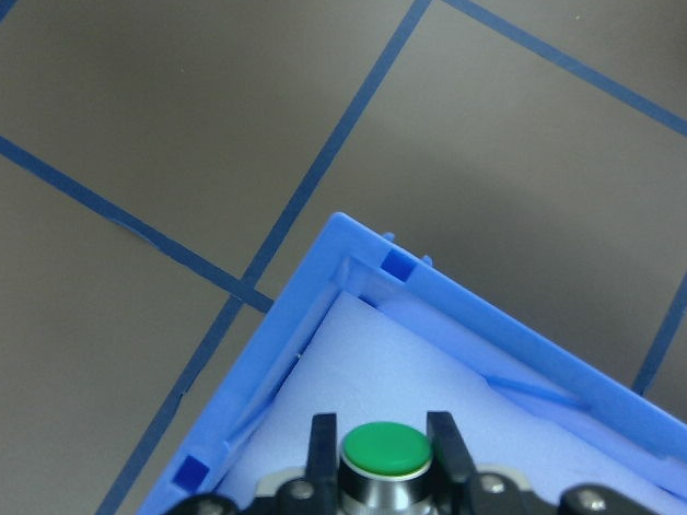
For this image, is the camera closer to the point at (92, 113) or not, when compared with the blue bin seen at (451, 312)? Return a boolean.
False
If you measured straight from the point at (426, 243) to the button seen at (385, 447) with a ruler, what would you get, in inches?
Approximately 7.4 in.
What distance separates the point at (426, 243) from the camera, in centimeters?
The point at (426, 243) sits about 31.9 cm away.
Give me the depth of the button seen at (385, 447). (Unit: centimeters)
The button seen at (385, 447) sits about 14.6 cm away.
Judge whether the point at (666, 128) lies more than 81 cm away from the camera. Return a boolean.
False
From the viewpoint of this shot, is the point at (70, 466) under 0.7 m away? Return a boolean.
True
